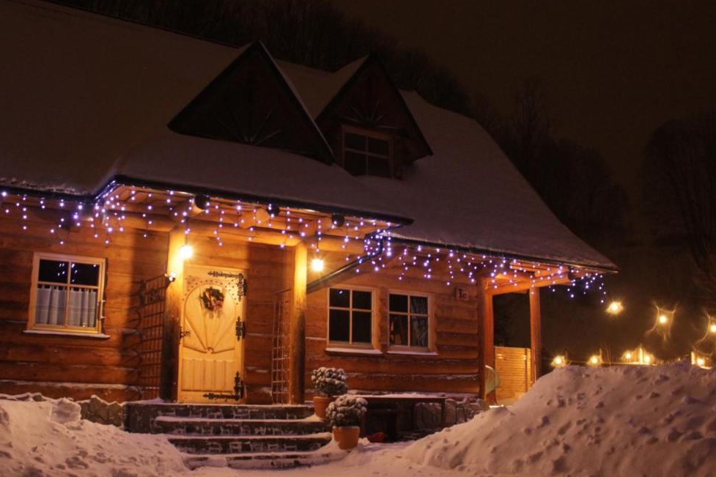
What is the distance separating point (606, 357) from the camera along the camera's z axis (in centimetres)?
3507

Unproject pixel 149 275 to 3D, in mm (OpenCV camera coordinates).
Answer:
(-3644, 651, 12729)

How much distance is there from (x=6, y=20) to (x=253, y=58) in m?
5.47

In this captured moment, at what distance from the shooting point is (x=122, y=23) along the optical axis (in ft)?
53.9

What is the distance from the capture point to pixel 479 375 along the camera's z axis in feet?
53.0

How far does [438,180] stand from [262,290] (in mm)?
5045

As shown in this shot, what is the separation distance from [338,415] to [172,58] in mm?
8808

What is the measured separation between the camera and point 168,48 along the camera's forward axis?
632 inches

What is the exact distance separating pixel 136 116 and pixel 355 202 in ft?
15.0

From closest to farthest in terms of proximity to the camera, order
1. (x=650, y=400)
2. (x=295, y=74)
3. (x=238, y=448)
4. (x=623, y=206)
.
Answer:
(x=650, y=400) → (x=238, y=448) → (x=295, y=74) → (x=623, y=206)

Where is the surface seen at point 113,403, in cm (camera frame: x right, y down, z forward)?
(-376, 254, 1121)

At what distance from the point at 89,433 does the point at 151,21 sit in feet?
74.6

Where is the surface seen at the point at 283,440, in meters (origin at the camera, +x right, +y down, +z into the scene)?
(-1.10, 3.00, 10.87)

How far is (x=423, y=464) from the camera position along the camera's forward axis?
30.8 feet

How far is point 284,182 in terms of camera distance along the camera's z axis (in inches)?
458

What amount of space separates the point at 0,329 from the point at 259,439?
451 centimetres

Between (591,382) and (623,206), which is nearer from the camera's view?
(591,382)

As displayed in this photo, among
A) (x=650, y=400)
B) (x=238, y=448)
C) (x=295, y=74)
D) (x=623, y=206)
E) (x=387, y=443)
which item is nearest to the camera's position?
(x=650, y=400)

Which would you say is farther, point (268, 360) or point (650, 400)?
point (268, 360)

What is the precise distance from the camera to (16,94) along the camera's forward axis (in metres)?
12.7

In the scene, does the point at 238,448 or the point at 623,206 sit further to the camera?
the point at 623,206

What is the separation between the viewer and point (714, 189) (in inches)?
1692

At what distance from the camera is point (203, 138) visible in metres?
12.0
